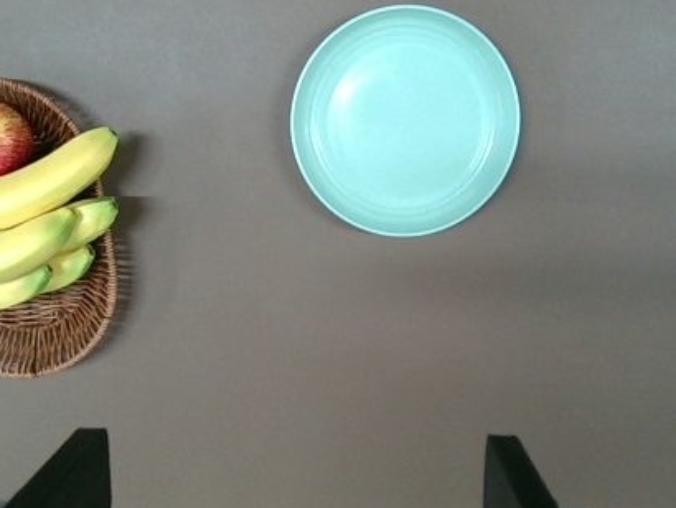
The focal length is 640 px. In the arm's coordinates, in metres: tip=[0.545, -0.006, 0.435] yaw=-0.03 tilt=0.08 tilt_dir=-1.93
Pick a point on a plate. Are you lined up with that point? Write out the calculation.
Plate: at (404, 121)
Where the gripper would land: (339, 220)
Gap right in the picture ≈ 0.060 m
Gap up in the picture ≈ 0.091 m
Picture right, in the arm's axes = (cos(yaw), sin(yaw)) = (cos(-0.03), sin(-0.03)) = (1.000, -0.030)
Picture up, in the arm's axes = (-sin(yaw), cos(yaw)) = (0.030, 1.000)
Move = gap right * picture right + gap up * picture up = 0.060 * (1.000, -0.030) + 0.091 * (0.030, 1.000) = (0.063, 0.089) m
Goal = tip + move = (0.545, -0.006) + (0.063, 0.089) = (0.608, 0.083) m
Length of the move = sqrt(0.063^2 + 0.089^2) = 0.109 m
Lined up (within 0.02 m)? 0.109 >= 0.02, so no
